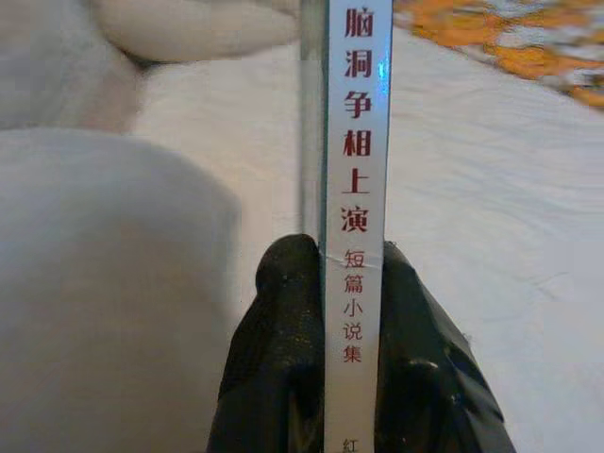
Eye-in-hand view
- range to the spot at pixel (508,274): 349 millimetres.
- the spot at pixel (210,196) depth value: 357 millimetres.
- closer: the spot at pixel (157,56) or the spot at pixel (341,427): The spot at pixel (341,427).
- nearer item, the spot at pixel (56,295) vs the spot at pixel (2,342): The spot at pixel (2,342).
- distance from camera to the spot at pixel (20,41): 508 millimetres.
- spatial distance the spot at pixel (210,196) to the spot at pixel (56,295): 188 millimetres.
